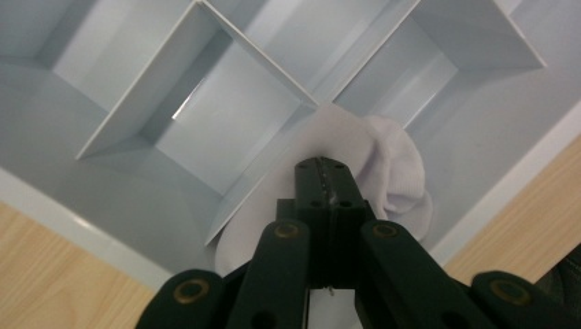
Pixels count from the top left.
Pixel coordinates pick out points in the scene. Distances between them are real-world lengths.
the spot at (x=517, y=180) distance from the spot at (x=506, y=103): 39 millimeters.
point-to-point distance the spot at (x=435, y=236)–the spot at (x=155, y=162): 131 millimeters.
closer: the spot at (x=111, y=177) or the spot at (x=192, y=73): The spot at (x=111, y=177).
